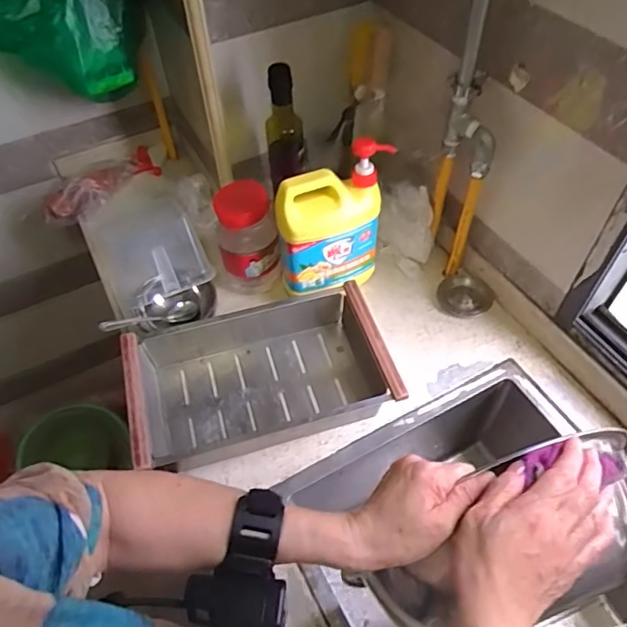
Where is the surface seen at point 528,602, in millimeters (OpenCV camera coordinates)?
(140, 188, 341)

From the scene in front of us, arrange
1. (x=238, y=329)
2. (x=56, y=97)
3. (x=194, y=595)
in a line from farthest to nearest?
(x=56, y=97) → (x=238, y=329) → (x=194, y=595)

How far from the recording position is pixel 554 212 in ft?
2.628

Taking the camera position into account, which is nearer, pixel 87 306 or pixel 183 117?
pixel 183 117

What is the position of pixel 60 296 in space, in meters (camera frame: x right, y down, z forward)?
(-0.605, -0.040, 1.253)

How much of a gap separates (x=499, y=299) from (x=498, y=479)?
469 mm

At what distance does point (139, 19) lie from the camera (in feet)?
2.732

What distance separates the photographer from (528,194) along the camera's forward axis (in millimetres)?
803

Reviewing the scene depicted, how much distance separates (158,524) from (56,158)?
2.843 feet

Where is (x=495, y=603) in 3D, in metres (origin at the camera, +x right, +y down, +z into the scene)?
(0.115, 0.183, 0.330)

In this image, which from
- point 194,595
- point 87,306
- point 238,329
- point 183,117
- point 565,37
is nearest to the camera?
point 194,595

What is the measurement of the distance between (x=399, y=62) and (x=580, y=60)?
0.268 meters

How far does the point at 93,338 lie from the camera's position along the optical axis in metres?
1.402

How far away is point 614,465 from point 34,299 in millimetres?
1212

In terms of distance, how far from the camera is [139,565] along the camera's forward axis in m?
0.378

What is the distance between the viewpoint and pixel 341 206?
71.4 cm

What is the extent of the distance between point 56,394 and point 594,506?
1420mm

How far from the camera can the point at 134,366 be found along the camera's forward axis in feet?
2.274

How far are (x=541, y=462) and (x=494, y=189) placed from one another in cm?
53.0

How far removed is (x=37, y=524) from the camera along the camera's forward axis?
0.312 meters

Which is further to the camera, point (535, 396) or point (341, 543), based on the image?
point (535, 396)

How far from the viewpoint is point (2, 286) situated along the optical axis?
1158 mm

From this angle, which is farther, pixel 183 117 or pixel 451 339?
pixel 183 117
